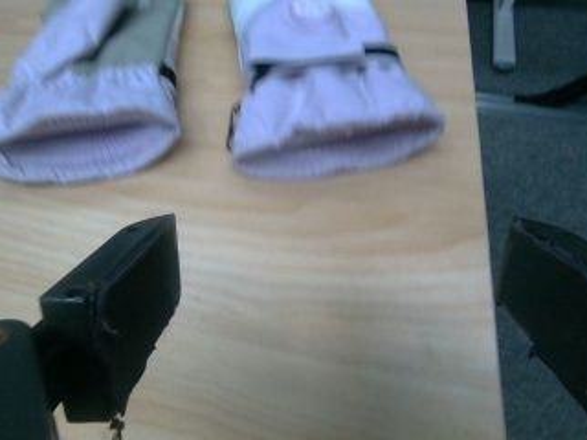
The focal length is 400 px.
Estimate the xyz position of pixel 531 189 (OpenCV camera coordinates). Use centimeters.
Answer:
(61.7, -7.9, 102.1)

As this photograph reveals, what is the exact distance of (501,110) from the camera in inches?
47.45

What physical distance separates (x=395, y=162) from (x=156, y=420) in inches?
6.99

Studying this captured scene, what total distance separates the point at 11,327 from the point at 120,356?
1.7cm

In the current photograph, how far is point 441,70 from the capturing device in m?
0.29

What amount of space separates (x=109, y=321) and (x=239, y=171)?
0.17 m

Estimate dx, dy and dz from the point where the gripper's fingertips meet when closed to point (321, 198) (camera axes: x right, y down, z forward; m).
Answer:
(0.005, -0.018, 0.107)

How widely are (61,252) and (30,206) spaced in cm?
4.3

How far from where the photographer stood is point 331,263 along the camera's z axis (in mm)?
195

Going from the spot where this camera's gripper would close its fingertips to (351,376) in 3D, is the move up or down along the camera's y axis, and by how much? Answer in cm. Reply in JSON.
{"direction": "down", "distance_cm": 5.7}

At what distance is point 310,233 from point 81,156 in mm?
136

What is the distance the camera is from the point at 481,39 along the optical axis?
1.45 metres

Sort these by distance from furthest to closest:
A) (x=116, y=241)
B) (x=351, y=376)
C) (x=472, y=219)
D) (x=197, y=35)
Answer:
1. (x=197, y=35)
2. (x=472, y=219)
3. (x=351, y=376)
4. (x=116, y=241)

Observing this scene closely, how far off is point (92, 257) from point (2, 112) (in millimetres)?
202

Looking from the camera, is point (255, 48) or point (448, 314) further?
point (255, 48)

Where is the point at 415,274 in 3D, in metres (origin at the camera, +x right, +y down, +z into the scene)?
(0.058, 0.026, 0.188)

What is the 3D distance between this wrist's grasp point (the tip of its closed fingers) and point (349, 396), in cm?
7.8

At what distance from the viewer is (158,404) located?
0.522ft

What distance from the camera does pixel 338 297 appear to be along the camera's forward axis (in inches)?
7.21

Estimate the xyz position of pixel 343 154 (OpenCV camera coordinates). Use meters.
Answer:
(0.028, -0.036, 0.223)

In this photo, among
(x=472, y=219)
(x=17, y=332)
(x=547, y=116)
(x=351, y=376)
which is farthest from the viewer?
(x=547, y=116)

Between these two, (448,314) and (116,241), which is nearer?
(116,241)

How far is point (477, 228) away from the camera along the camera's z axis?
0.665ft

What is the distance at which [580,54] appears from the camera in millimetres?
1379

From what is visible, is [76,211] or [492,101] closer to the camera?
[76,211]

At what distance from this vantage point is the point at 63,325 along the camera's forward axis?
0.207 feet

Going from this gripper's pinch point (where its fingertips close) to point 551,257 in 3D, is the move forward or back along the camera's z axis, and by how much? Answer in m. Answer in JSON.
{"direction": "back", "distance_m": 0.038}
